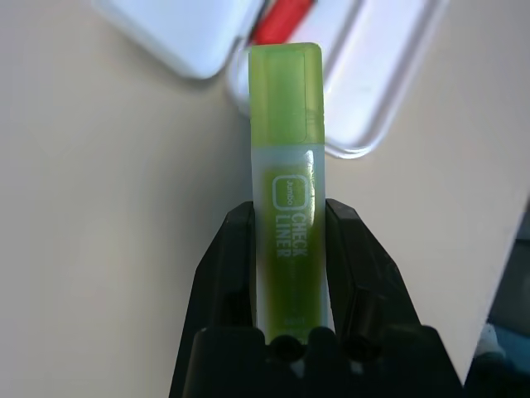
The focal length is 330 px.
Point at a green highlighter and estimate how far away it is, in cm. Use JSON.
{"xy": [286, 70], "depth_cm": 10.4}
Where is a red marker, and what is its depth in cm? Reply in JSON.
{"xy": [286, 14], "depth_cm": 16.9}
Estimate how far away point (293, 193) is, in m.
0.107
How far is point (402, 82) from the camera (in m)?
0.178
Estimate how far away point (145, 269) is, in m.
0.179
